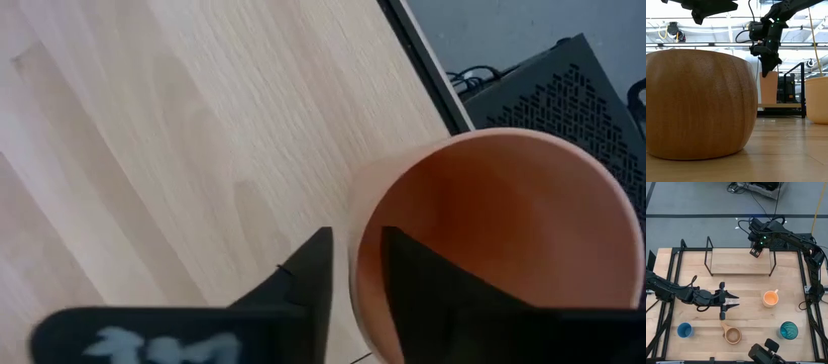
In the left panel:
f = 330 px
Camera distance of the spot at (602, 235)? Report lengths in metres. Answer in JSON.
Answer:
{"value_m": 0.093}
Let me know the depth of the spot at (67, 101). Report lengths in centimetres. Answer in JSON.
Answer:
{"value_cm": 25.3}
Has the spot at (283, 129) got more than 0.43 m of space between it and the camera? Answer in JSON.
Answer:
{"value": false}
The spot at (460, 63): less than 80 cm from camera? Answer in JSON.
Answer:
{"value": false}
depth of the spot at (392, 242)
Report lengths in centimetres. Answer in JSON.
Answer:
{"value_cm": 9.1}
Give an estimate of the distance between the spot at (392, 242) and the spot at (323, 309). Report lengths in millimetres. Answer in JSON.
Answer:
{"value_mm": 28}
